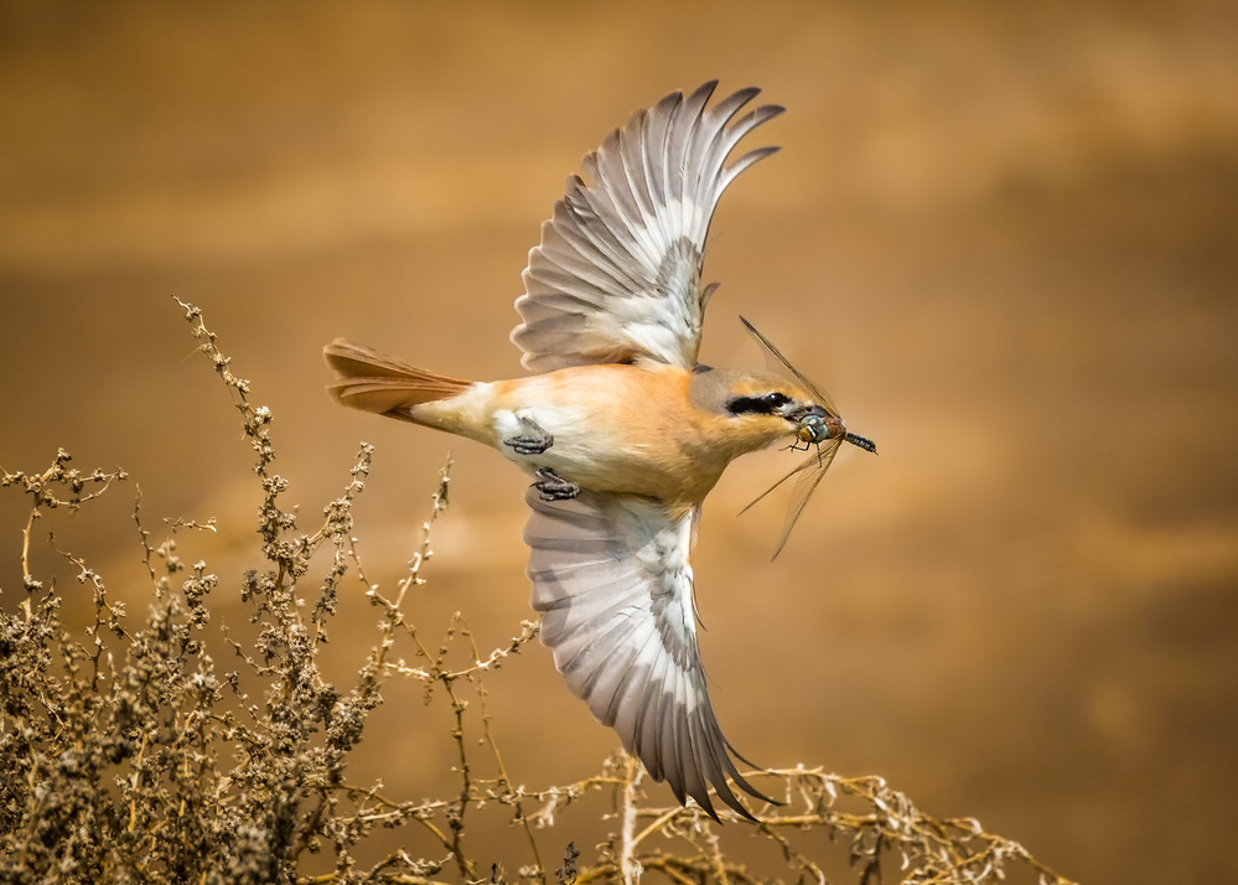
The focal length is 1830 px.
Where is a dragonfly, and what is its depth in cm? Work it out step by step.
Pixel: (807, 440)
Endpoints: (755, 326), (777, 557)
Span in pixels = √((777 − 755)² + (557 − 326)²) = 232 px
True span ≈ 7.6 cm
Depth = focal length × true span ÷ span in pixels = 1830 × 7.6 ÷ 232 = 59.9 cm
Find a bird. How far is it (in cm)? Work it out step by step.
Pixel: (626, 428)
Endpoints: (626, 125), (656, 780)
Span in pixels = √((656 − 626)² + (780 − 125)²) = 656 px
True span ≈ 21.2 cm
Depth = focal length × true span ÷ span in pixels = 1830 × 21.2 ÷ 656 = 59.1 cm
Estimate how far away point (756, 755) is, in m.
0.798
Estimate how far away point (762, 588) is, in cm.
80.2
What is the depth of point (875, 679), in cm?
80.6
